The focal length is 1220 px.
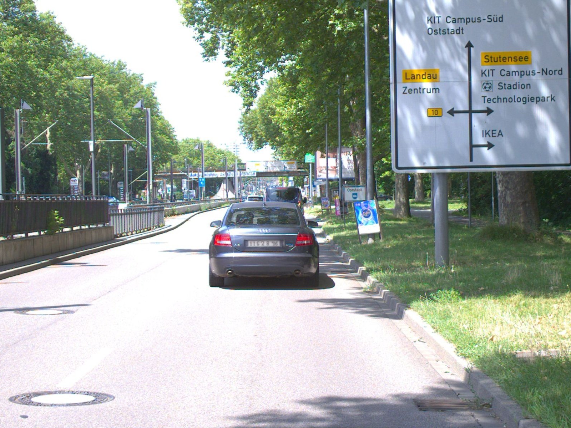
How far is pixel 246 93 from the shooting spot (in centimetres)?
7379

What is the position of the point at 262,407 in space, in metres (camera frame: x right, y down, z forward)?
(-0.17, 1.40, 8.91)

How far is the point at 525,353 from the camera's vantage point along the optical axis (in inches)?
410

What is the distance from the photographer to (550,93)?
21699 millimetres

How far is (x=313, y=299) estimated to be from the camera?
1830cm

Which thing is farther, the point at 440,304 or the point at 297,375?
the point at 440,304

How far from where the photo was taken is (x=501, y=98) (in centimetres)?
2178

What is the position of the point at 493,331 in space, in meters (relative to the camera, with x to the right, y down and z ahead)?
(2.06, 1.16, 12.11)

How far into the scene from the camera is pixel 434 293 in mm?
16928

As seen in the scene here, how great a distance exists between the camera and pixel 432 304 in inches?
598

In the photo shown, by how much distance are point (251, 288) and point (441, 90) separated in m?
5.05

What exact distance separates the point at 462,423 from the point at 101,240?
1072 inches

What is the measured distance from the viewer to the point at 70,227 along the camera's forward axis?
29314 mm

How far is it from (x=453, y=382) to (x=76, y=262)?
18132 mm

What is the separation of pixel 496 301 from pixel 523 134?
7.51m

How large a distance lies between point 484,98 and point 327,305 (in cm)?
628

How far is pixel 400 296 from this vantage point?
1755cm

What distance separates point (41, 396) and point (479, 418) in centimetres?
339

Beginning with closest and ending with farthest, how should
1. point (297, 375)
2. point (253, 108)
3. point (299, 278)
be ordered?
point (297, 375)
point (299, 278)
point (253, 108)

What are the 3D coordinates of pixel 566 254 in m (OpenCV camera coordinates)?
(5.54, 0.79, 24.08)

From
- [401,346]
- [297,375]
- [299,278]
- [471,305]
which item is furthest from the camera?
[299,278]

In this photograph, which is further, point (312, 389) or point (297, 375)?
point (297, 375)

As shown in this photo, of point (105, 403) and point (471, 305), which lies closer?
point (105, 403)
